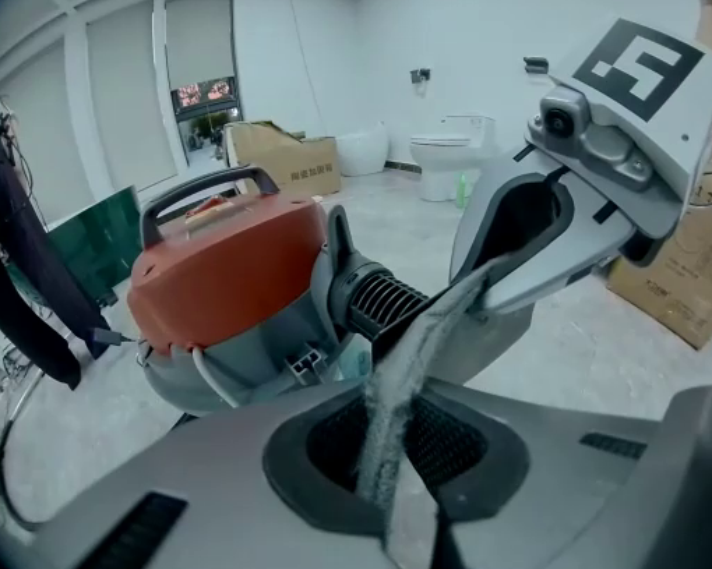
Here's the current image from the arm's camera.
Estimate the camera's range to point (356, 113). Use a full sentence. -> The camera sees point (356, 113) at a depth of 230.5 centimeters.
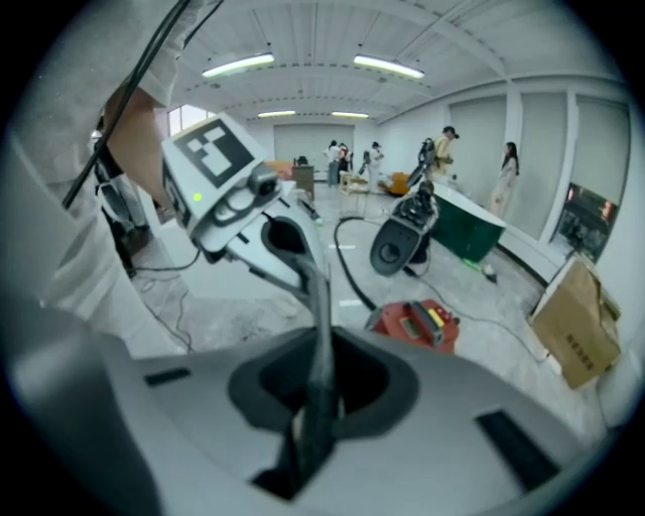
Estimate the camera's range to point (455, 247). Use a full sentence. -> The camera sees point (455, 247) at a depth of 147.5 centimeters.
